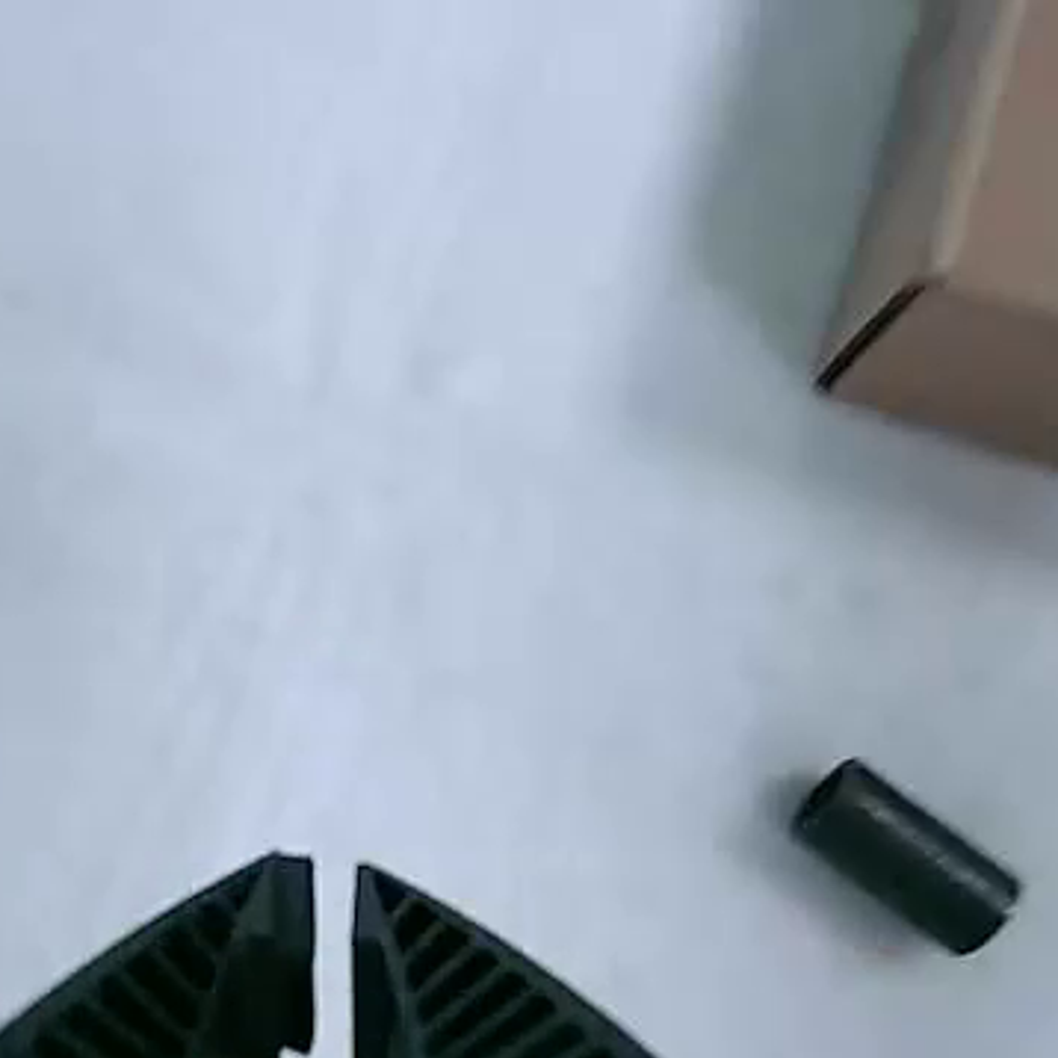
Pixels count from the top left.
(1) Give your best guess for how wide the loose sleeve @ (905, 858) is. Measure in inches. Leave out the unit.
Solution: 0.7
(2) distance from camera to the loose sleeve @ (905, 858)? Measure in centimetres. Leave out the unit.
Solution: 22.2
